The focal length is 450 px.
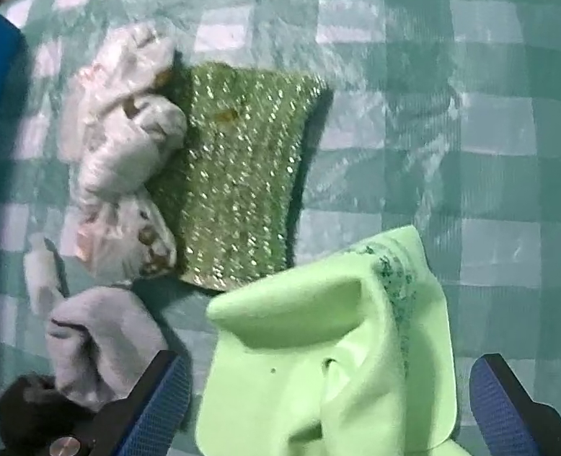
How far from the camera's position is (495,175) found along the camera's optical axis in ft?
0.583

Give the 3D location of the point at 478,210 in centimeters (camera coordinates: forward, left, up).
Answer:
(17.7, -8.4, 0.8)

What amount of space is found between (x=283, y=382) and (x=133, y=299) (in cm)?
7.6

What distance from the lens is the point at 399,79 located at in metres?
0.199

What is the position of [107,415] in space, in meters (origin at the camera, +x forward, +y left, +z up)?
(0.084, 0.038, -0.039)

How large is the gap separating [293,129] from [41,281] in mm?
155

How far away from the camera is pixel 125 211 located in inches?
7.29

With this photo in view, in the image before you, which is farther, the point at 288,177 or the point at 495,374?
the point at 288,177

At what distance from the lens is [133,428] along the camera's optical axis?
8.1cm

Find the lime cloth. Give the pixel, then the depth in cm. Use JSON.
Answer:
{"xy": [339, 364], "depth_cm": 15.7}

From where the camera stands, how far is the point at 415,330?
17.2cm

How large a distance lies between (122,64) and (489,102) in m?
0.175

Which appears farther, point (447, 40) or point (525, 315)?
point (447, 40)

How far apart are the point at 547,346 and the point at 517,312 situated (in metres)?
0.021

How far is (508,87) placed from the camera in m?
0.183

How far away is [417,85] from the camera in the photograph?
196 mm

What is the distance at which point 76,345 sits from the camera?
169 mm

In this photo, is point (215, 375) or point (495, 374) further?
point (215, 375)
